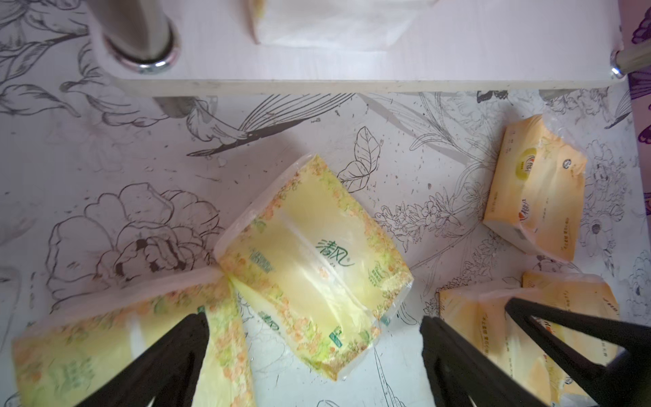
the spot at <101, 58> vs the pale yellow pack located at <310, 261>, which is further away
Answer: the pale yellow pack located at <310, 261>
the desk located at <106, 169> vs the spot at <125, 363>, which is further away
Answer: the desk located at <106, 169>
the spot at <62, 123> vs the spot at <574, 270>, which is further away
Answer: the spot at <574, 270>
